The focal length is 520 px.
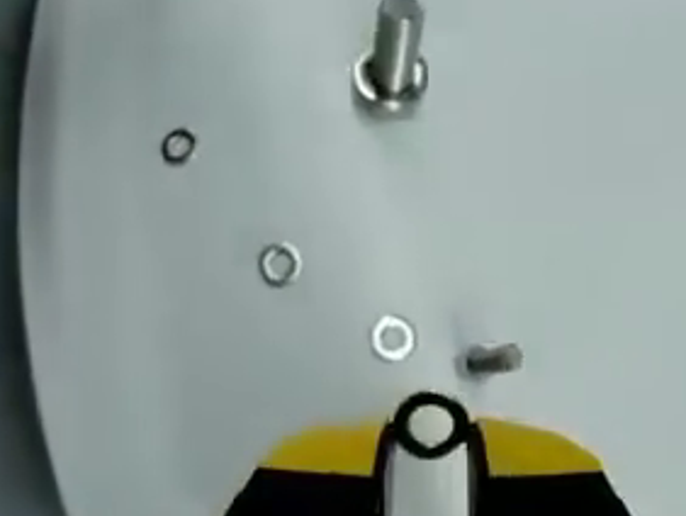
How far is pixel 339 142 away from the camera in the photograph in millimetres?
242

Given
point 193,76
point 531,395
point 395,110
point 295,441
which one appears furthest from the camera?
point 193,76

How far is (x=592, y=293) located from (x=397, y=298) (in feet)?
0.30

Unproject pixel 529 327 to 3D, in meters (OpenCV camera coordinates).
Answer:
(0.082, 0.032, 0.219)

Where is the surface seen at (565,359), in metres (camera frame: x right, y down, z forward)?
(0.099, 0.048, 0.215)

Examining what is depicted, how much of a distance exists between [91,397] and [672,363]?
0.905 ft

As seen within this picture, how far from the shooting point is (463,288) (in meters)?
0.22

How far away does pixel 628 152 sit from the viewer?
239 mm

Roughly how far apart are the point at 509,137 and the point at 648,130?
0.281ft

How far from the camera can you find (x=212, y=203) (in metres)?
0.24

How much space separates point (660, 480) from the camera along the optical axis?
0.20 metres

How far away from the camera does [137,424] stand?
0.695ft

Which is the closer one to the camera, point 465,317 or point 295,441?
point 295,441

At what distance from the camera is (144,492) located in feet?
0.67

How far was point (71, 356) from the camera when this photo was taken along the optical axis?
219 millimetres

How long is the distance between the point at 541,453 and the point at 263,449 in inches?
5.80

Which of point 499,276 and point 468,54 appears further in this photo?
point 468,54

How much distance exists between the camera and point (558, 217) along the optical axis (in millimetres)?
231

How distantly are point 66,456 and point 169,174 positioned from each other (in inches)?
5.78

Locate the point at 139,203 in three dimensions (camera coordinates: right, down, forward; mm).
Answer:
(-99, -24, 237)

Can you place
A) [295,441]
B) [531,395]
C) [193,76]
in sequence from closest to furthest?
[295,441] → [531,395] → [193,76]

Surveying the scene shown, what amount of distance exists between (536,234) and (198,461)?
0.606ft
